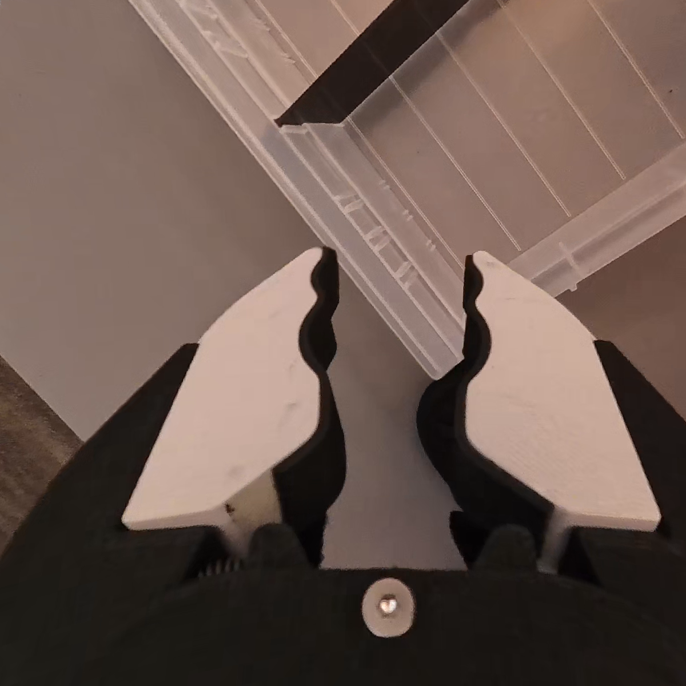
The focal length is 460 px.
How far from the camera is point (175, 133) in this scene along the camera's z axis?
0.307m

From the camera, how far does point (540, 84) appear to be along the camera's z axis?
0.736ft

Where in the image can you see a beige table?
(62, 183)

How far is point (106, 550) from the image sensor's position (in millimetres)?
67

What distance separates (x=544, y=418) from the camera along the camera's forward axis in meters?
0.075

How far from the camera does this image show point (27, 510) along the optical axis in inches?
73.44

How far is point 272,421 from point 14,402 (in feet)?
6.190

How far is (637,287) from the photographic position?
250mm

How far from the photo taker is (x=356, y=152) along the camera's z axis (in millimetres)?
265

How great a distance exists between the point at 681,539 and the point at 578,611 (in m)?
0.020

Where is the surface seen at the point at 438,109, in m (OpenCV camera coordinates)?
(0.058, -0.137, 0.247)

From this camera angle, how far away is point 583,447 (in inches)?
2.73

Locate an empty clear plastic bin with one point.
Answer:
(552, 70)

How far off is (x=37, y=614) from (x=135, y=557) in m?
0.010

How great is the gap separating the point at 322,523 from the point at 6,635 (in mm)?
350

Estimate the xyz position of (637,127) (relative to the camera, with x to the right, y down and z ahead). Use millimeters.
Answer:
(161, -117, 217)
